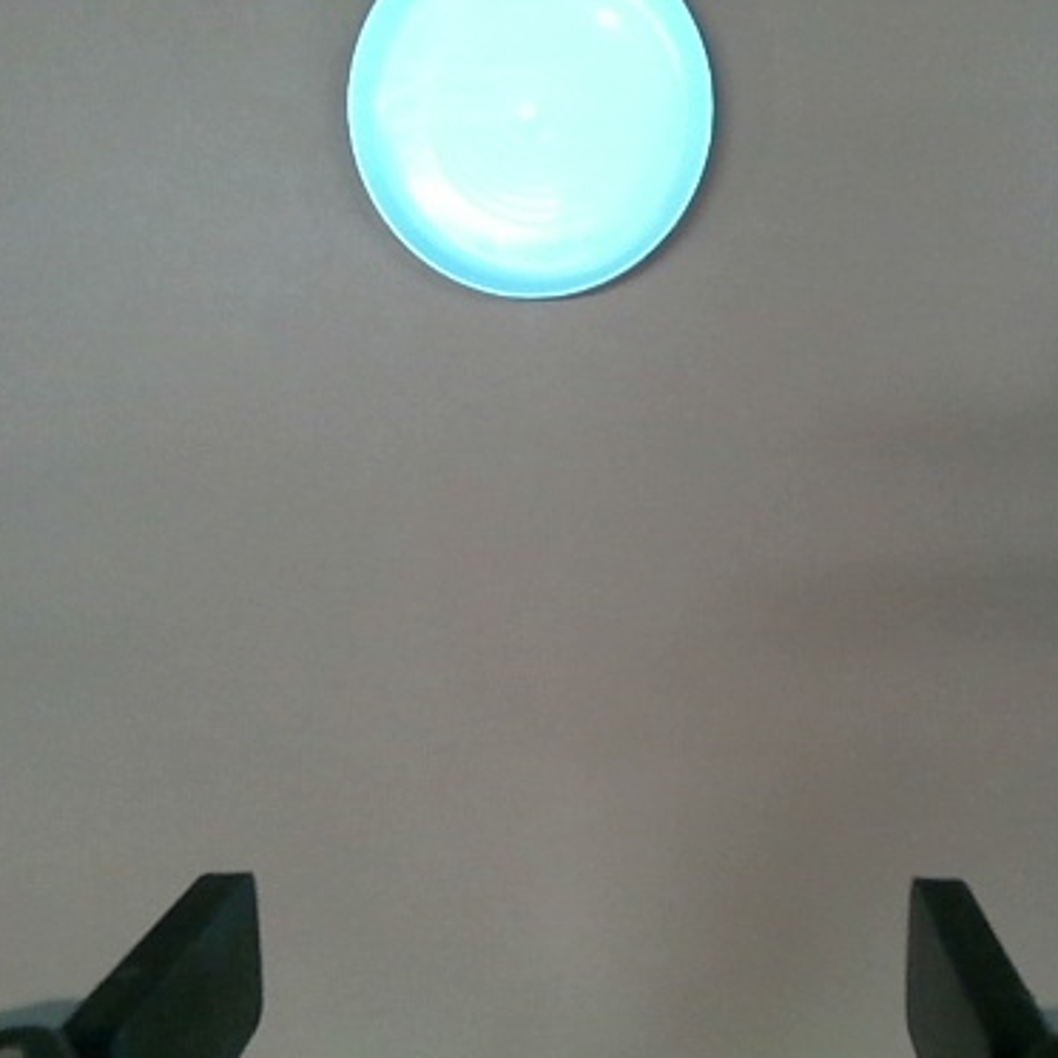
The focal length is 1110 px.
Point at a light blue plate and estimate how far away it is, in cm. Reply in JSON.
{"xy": [533, 72], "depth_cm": 55.7}
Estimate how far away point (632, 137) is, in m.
0.561
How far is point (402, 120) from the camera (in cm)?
56.3
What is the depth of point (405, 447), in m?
0.608
